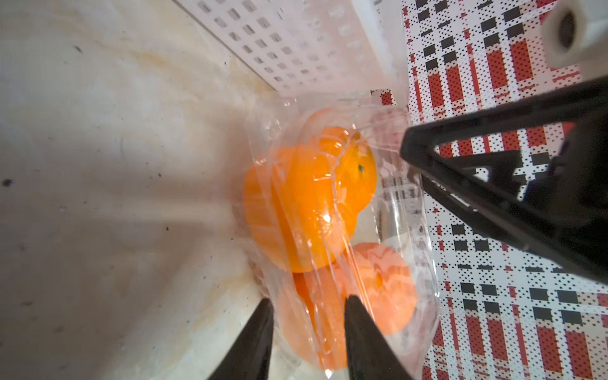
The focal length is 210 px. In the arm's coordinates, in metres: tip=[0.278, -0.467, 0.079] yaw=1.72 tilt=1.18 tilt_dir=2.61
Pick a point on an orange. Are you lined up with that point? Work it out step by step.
Orange: pixel (330, 350)
Spot straight below the gripper: (218, 297)
Error right in the image ≈ 0.037 m
Error up in the image ≈ -0.025 m
Image right, in the arm's axes = (cos(yaw), sin(yaw)) = (cos(1.72), sin(1.72)) = (-0.149, 0.989)
Image up, in the arm's axes = (-sin(yaw), cos(yaw)) = (-0.989, -0.149)
Move = error right × image right + error up × image up = 0.037 × (-0.149, 0.989) + (-0.025) × (-0.989, -0.149) = (0.019, 0.040) m
Goal = tip + move = (0.278, -0.467) + (0.019, 0.040) = (0.297, -0.427) m
Length of the move = √(0.019² + 0.040²) = 0.044 m
Lined up (within 0.02 m)? 0.044 ≥ 0.02, so no
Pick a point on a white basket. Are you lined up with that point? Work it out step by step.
White basket: pixel (313, 45)
Spot straight below the gripper: (218, 297)
Error right in the image ≈ -0.007 m (measured parallel to the ground, though from here the point appears right of the landing spot)
Error up in the image ≈ 0.135 m
Image right, in the arm's axes = (cos(yaw), sin(yaw)) = (cos(1.72), sin(1.72)) = (-0.149, 0.989)
Image up, in the arm's axes = (-sin(yaw), cos(yaw)) = (-0.989, -0.149)
Move = error right × image right + error up × image up = -0.007 × (-0.149, 0.989) + 0.135 × (-0.989, -0.149) = (-0.132, -0.027) m
Goal = tip + move = (0.278, -0.467) + (-0.132, -0.027) = (0.146, -0.494) m
Length of the move = √((-0.132)² + (-0.027)²) = 0.135 m
Lined up (within 0.02 m)? 0.135 ≥ 0.02, so no
